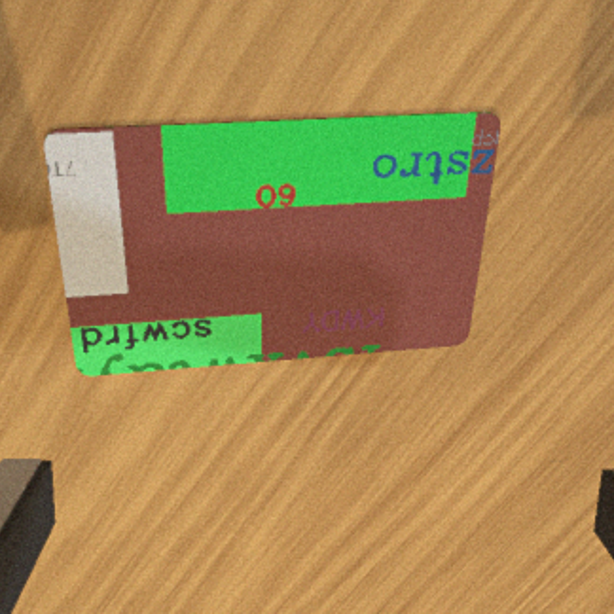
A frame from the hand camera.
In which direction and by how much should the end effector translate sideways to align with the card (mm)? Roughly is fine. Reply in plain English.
From here, 10 mm to the left.
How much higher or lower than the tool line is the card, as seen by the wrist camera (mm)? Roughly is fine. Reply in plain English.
A correction of 39 mm up.
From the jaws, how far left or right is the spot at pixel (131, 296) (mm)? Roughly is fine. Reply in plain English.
Probably 38 mm to the left.
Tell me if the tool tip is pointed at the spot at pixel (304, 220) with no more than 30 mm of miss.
no
